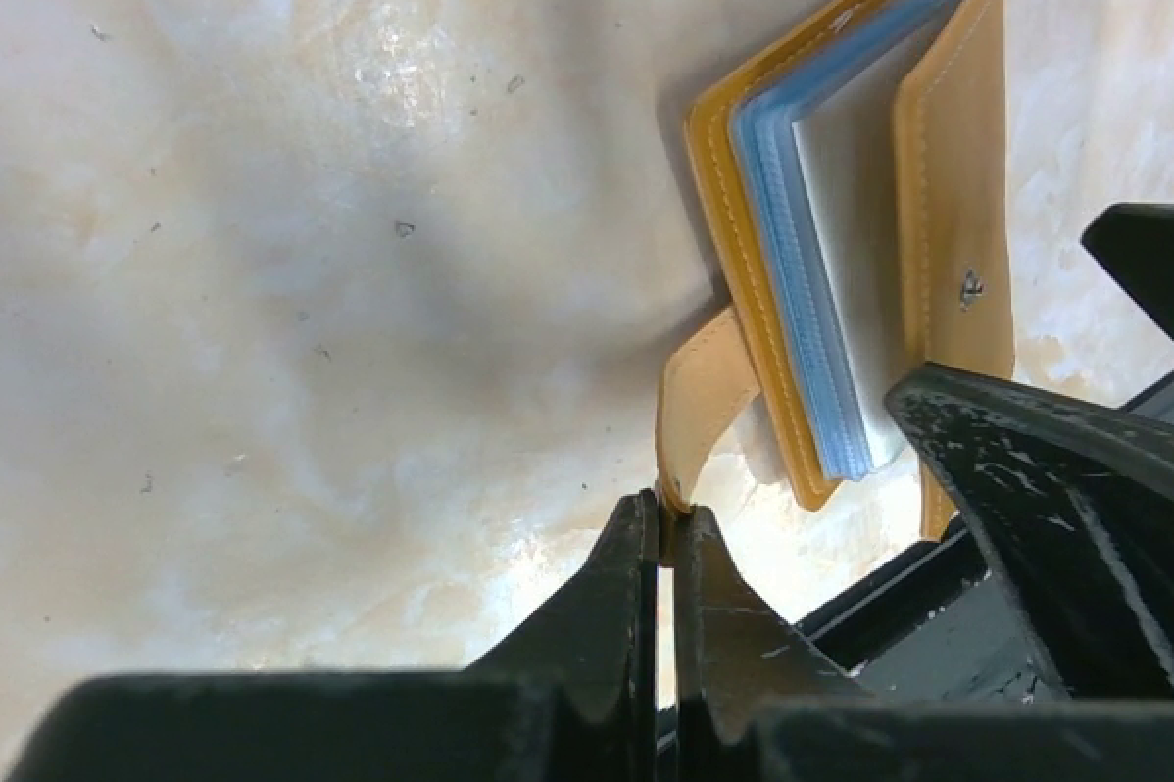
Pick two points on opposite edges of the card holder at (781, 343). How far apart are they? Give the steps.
Real span ~ 9.9 cm
Opposite edges: (829, 2), (836, 486)
Apparent span = sqrt((836 - 829)**2 + (486 - 2)**2) = 484 px
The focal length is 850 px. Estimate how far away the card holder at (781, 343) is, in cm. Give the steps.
Depth = focal length * real span / apparent span = 850 * 9.9 / 484 = 17.4 cm
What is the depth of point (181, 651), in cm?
13.3
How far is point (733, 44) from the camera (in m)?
0.154
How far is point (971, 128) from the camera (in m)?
0.152
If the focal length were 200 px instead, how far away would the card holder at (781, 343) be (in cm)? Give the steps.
Depth = focal length * real span / apparent span = 200 * 9.9 / 484 = 4.1 cm
